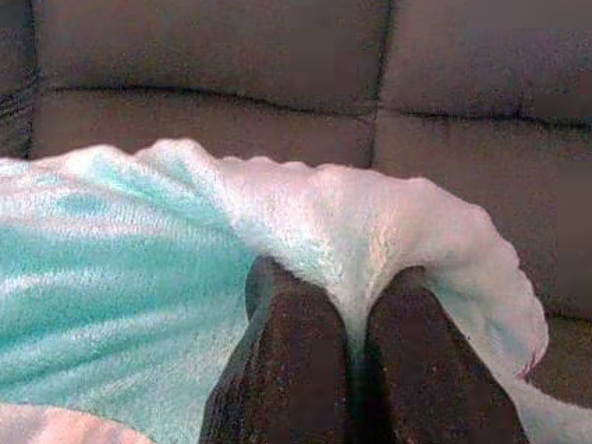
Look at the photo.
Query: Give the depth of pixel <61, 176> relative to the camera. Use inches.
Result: about 5.0 in
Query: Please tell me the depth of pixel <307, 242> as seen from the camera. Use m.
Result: about 0.086 m
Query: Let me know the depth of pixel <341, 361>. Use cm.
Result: about 6.7 cm
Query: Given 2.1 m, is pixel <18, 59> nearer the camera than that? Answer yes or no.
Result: yes
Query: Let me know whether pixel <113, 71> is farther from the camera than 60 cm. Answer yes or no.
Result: yes
